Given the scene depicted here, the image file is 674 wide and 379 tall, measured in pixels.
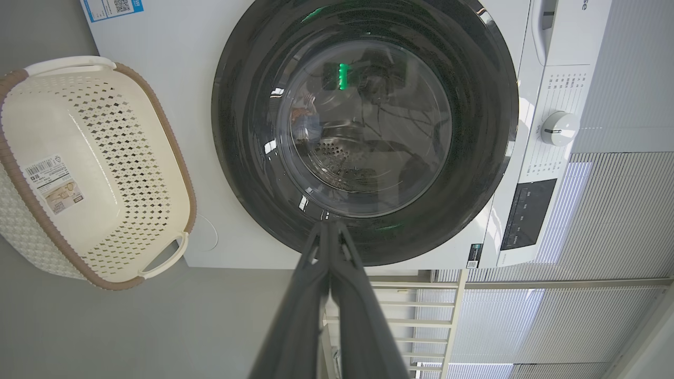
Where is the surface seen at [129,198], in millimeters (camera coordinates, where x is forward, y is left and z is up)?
(471, 383, -27)

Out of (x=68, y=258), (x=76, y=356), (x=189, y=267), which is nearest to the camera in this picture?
(x=68, y=258)

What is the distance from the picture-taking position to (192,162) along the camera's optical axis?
48.7 centimetres

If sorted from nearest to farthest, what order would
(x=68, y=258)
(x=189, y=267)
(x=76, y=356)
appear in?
1. (x=68, y=258)
2. (x=76, y=356)
3. (x=189, y=267)

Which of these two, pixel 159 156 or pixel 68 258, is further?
pixel 159 156

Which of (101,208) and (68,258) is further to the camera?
(101,208)

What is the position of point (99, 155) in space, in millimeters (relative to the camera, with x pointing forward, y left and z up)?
(435, 411, 51)

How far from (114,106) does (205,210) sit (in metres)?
0.240

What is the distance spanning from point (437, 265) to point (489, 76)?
35.2 cm

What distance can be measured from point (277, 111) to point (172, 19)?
208 mm

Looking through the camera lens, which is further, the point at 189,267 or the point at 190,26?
the point at 189,267

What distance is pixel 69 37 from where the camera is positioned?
0.387 m

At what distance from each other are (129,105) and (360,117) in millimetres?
377

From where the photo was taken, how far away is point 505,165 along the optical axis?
0.383m

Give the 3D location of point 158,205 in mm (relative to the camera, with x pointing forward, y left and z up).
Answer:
(476, 330, -40)

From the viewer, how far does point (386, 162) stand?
1.513 ft

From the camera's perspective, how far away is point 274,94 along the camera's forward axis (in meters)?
0.417

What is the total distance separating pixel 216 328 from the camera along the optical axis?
76.1 cm

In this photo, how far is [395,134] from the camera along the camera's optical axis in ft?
1.458

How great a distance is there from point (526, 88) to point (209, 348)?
95.2 centimetres

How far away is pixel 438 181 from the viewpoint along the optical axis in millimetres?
435

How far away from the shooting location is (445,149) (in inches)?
17.06

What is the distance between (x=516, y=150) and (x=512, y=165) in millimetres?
25
